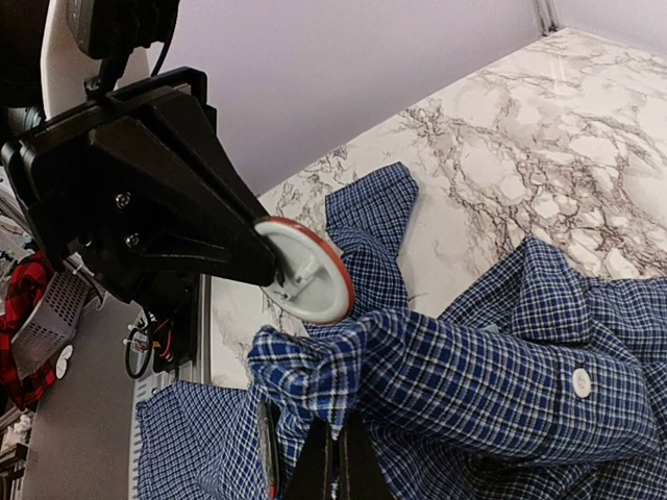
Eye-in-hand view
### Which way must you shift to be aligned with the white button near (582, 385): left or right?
For the white button near (582, 385), it's right.

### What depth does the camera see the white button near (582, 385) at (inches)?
I'd estimate 4.4 in.

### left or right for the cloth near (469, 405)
right

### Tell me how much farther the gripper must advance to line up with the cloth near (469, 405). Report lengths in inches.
Roughly 0.5 in ahead of the tips.

